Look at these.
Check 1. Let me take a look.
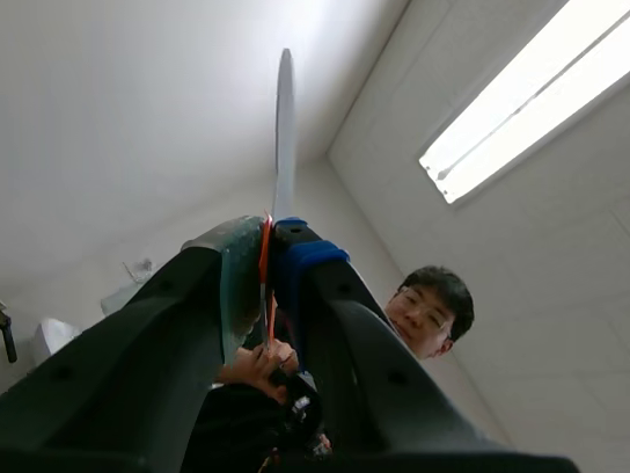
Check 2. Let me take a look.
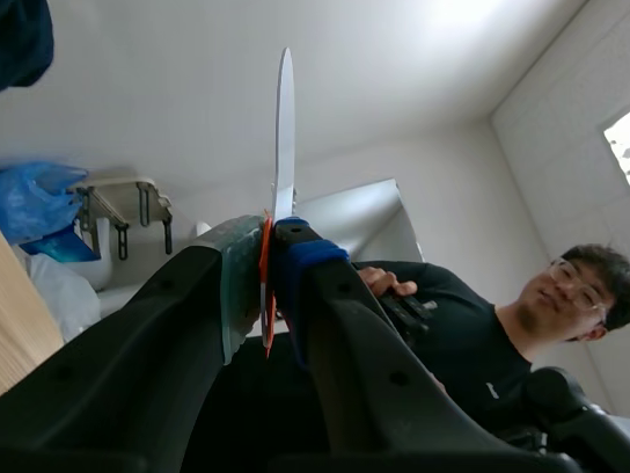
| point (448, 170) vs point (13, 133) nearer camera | point (13, 133) |
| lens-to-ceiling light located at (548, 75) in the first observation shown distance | 4ft |
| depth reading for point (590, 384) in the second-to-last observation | 6ft |
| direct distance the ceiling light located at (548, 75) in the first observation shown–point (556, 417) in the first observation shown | 6ft |
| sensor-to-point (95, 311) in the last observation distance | 6ft |
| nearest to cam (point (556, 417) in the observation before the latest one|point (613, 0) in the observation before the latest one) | point (613, 0) in the observation before the latest one |
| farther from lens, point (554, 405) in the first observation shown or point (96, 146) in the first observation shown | point (554, 405) in the first observation shown |
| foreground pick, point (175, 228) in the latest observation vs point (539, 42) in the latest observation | point (539, 42) in the latest observation |
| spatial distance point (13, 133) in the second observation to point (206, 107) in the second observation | 2ft |
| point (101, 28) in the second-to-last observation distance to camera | 4ft |
